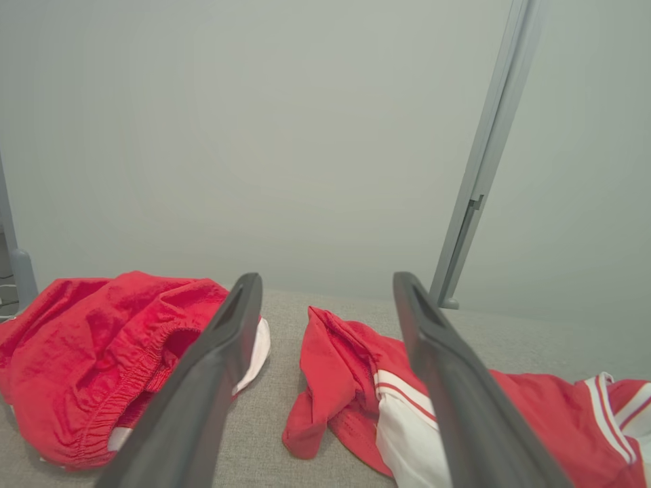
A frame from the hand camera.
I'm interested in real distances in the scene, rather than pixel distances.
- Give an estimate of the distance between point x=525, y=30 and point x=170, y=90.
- 688 mm
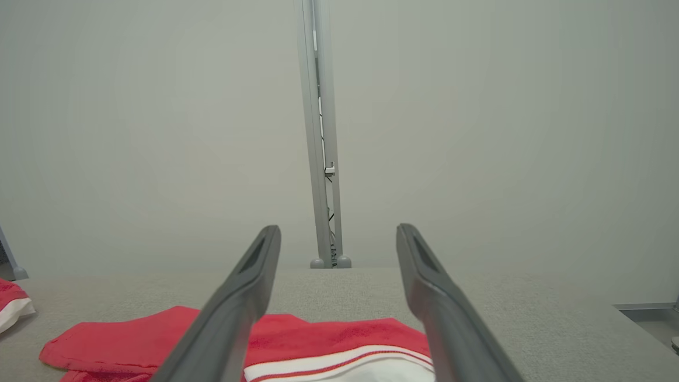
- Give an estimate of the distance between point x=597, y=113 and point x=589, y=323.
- 542 mm
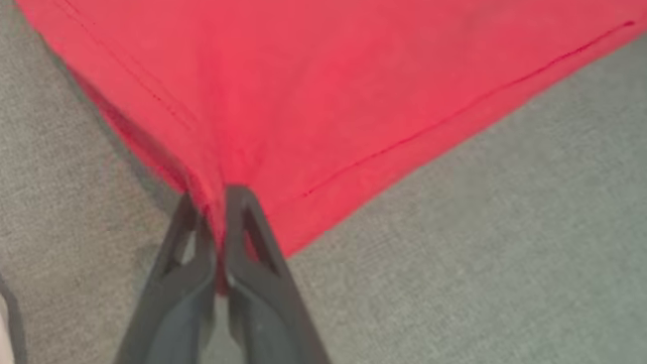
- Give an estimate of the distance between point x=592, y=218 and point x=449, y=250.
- 74 mm
